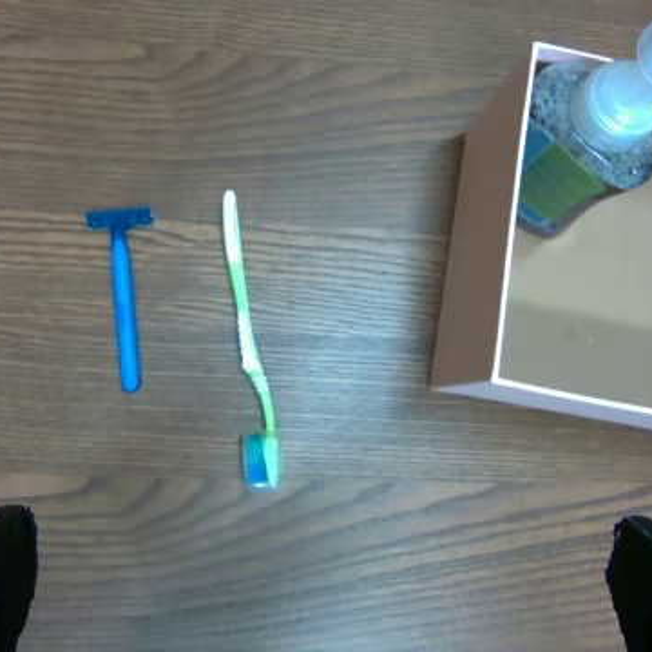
Could you tell me how far to the left or right the green toothbrush is from the fingers? Answer: 3.9 cm left to line up with the green toothbrush.
Could you tell me how far to the left or right the box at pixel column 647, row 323 is from the fingers? Answer: 22.5 cm right to line up with the box.
Could you tell me how far to the left or right the blue razor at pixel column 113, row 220 is from the fingers? Answer: 13.4 cm left to line up with the blue razor.
What forward advance puts the fingertips level with the blue razor? Answer: Around 28.9 cm to go.
How much more forward travel do the fingers need to be level with the box? Answer: The box: 29.9 cm.
Along the line the hand is pointing, how far ahead of the fingertips does the green toothbrush lie? Answer: 21.7 cm from the fingertips.
